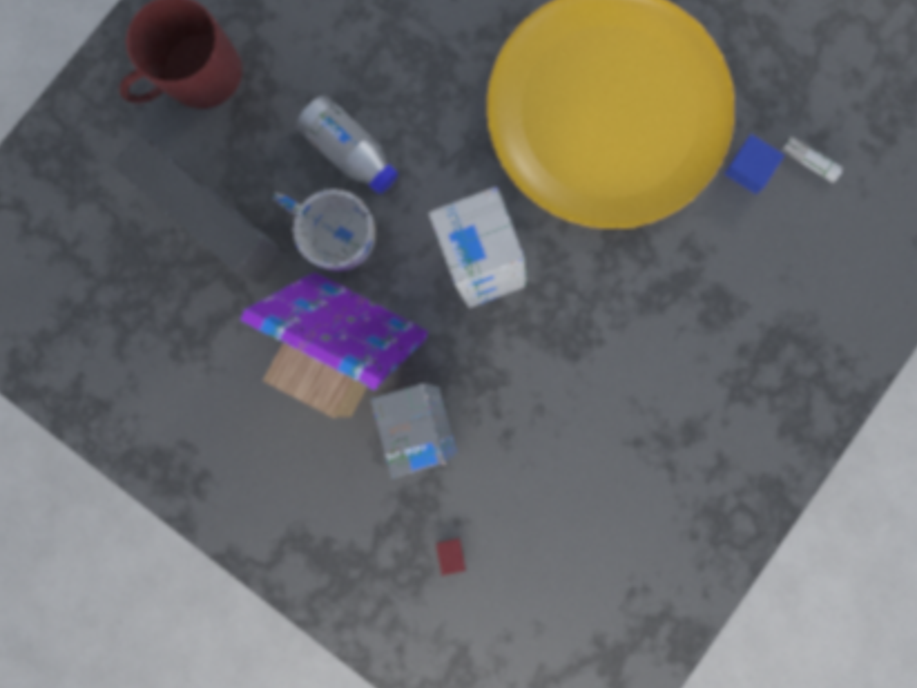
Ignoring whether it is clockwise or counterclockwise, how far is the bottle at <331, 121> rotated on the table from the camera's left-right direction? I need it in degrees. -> 43
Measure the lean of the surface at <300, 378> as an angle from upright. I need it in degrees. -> 90
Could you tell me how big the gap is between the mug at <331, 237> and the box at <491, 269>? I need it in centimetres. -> 7
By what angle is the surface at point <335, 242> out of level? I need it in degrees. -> 0
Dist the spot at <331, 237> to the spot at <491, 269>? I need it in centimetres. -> 30
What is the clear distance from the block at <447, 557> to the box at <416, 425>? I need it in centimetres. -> 8
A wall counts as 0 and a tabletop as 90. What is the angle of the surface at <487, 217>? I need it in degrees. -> 90
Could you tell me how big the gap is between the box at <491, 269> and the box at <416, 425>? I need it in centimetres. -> 9
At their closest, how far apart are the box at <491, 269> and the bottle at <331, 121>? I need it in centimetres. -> 9
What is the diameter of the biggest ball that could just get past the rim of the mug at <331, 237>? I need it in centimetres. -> 7
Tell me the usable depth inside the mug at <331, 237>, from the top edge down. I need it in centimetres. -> 6
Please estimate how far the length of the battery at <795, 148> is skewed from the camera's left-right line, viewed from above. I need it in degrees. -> 34
